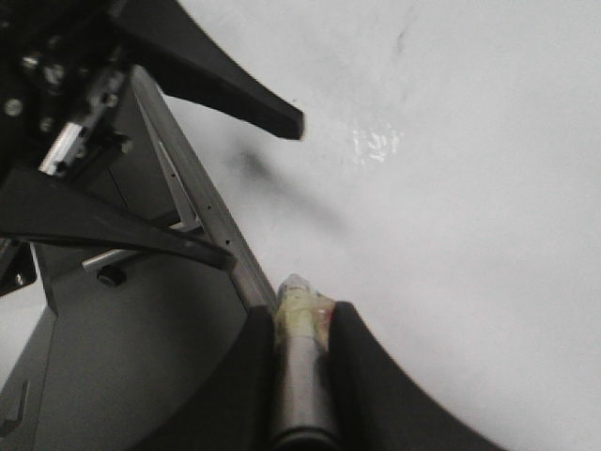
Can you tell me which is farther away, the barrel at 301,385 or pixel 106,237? Pixel 106,237.
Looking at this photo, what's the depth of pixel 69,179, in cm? About 16 centimeters.
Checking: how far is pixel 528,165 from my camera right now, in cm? About 19 centimeters.
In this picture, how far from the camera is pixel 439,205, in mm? About 212 millimeters.
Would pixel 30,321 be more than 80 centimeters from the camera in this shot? No.
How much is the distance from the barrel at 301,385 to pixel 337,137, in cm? About 19 centimeters.
